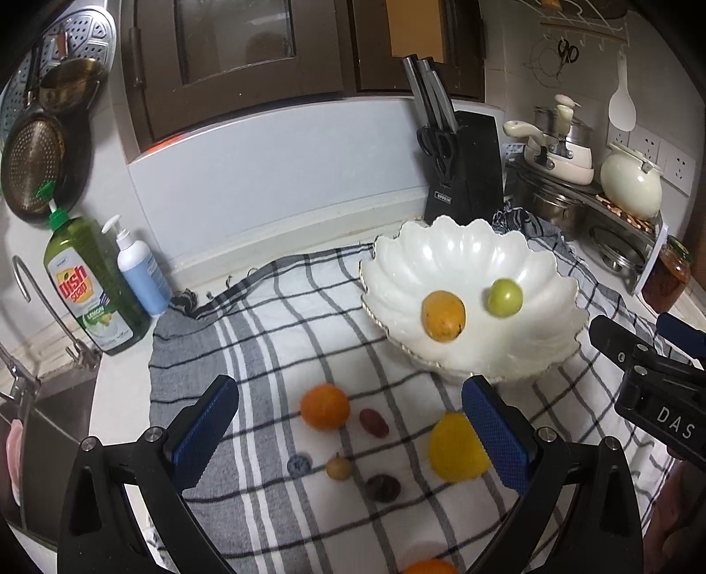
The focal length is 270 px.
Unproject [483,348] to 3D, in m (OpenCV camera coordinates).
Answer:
(0.156, 0.056, 0.288)

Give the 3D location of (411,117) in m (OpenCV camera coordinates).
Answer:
(0.113, -0.339, 0.413)

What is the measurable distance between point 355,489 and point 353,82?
0.60 meters

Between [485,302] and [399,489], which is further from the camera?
[485,302]

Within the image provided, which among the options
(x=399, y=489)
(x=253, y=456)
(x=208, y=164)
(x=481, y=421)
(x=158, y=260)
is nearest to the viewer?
(x=481, y=421)

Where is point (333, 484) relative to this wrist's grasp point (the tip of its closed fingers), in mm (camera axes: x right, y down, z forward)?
(-14, 128, 70)

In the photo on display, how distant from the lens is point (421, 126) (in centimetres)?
43.1

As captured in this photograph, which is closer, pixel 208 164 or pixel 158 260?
pixel 208 164

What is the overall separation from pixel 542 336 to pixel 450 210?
0.28 metres

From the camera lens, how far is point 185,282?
1.377 feet

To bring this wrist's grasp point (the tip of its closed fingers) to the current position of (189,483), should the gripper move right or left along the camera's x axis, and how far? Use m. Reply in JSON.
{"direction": "left", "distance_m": 0.050}

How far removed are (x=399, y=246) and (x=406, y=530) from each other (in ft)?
1.12

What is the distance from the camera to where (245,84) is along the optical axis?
1.004 feet

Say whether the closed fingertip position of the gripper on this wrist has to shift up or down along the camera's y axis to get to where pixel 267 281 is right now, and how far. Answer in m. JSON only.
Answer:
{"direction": "up", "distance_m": 0.063}

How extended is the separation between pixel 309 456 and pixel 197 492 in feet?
0.42

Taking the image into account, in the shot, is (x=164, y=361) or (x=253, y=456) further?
(x=164, y=361)

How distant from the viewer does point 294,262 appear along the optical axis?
43.1cm

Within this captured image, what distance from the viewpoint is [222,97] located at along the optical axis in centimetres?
30.8

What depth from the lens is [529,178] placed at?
446 millimetres

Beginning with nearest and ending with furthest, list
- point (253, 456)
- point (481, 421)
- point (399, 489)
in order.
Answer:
1. point (481, 421)
2. point (399, 489)
3. point (253, 456)

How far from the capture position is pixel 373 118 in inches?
15.52

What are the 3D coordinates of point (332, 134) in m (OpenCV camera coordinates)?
(-0.029, -0.273, 0.389)

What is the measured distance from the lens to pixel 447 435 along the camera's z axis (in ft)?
0.61

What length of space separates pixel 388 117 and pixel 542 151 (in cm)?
32.3

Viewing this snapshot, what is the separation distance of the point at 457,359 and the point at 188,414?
0.27m

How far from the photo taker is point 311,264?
1.411 ft

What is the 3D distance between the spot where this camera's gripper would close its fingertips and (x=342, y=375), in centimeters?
16.4
